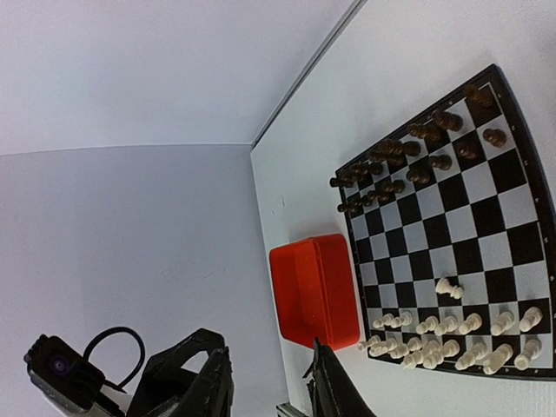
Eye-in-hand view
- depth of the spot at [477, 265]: 23.2 cm
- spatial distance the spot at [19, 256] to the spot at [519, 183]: 92.4 cm
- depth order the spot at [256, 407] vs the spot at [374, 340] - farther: the spot at [256, 407]
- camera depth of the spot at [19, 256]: 55.5 cm
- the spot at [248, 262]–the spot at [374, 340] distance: 46.0 cm
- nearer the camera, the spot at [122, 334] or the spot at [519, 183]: the spot at [519, 183]
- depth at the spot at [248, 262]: 77.2 cm
